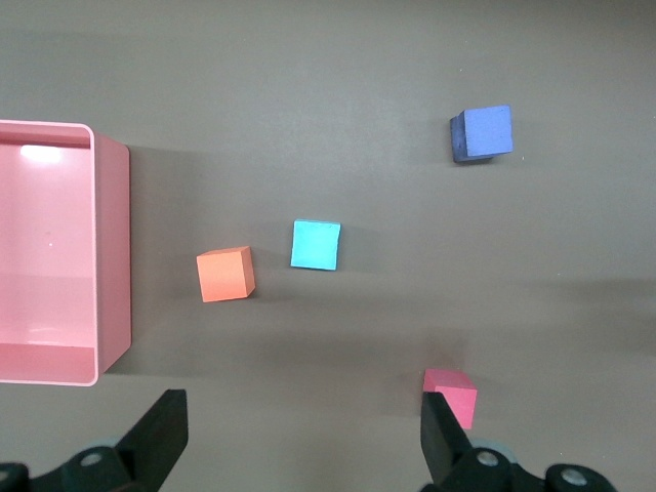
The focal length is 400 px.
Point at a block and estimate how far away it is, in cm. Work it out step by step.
Position in the image: (227, 276)
Edge pixels: (222, 249), (229, 300)
Size in the image = sqrt((229 - 222)**2 + (300 - 249)**2) = 51 px
Actual size ~ 6.8 cm
Distance from the camera = focal length * actual size / size in the image = 400 * 6.8 / 51 = 53.3 cm
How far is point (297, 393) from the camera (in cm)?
60.3
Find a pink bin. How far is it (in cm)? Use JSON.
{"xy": [65, 174], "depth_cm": 56.2}
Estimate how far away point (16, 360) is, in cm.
53.7
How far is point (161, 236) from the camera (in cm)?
57.5
